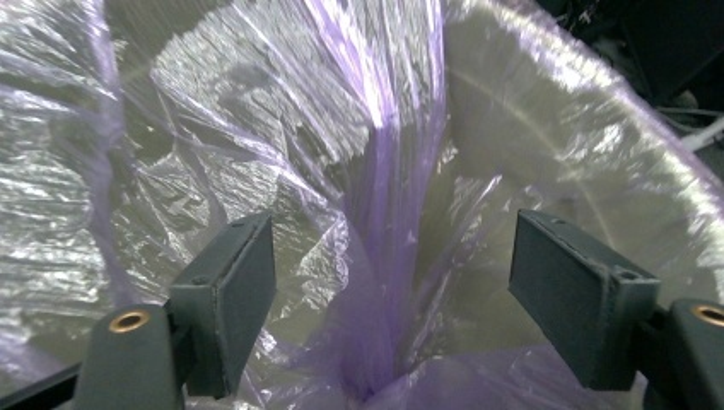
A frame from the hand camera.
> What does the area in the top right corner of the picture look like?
It is a dark area with some pale cables or tubes in it.
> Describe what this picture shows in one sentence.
Two dark gripper fingers are held open over a crinkled, see-through purple plastic bag that is gathered together near the bottom of the view.
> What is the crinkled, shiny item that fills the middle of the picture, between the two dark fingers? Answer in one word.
Bag
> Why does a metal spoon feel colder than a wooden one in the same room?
Metal conducts heat away from your hand faster than wood does.
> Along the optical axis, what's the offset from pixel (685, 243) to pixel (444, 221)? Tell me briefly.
Subtracting the depth of pixel (685, 243) from that of pixel (444, 221) gives 8.1 centimetres.
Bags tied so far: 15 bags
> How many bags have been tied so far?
15 bags
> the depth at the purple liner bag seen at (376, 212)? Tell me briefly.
The purple liner bag seen at (376, 212) sits 15.1 centimetres from the camera.
